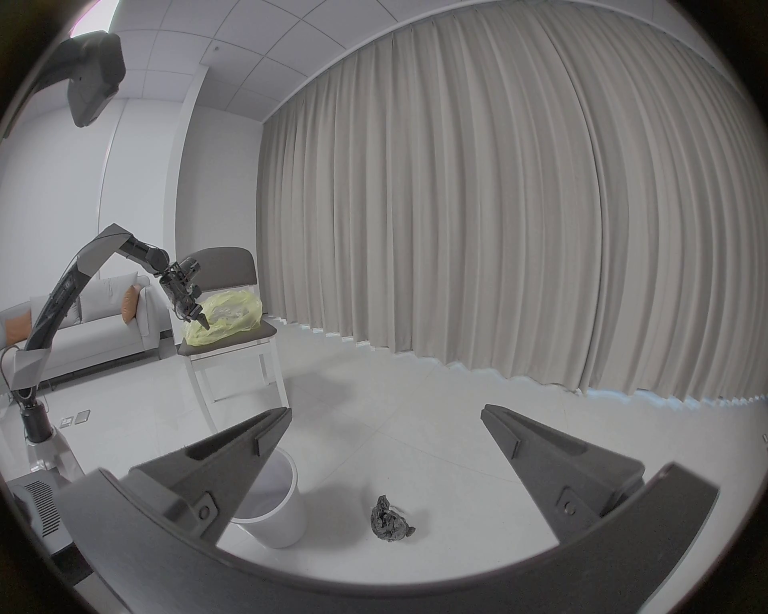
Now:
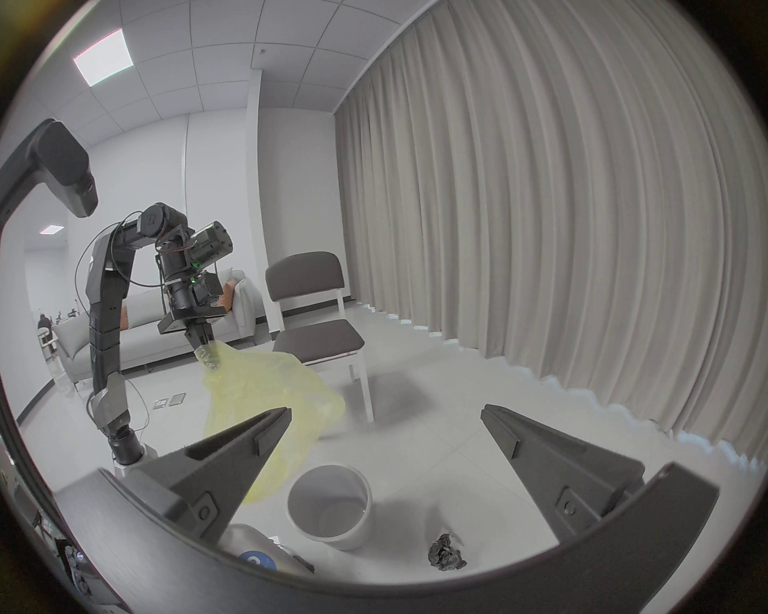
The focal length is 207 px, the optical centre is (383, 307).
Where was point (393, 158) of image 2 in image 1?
[313, 171]
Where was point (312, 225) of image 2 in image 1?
[225, 232]
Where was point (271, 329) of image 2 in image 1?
[176, 341]
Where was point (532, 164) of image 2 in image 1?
[433, 182]
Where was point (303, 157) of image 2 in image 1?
[225, 161]
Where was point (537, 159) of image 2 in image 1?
[437, 178]
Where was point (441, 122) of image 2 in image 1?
[361, 142]
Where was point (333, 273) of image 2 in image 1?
[247, 269]
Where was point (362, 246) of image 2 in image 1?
[275, 256]
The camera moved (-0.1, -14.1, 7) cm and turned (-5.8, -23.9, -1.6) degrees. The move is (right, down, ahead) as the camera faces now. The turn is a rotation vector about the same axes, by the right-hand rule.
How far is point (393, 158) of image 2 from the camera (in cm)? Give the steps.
In image 1: (313, 171)
Lens distortion: too large to triangulate
Depth ≈ 169.1 cm
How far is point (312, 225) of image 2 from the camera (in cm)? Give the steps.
In image 1: (225, 232)
Lens distortion: too large to triangulate
Depth ≈ 269.7 cm
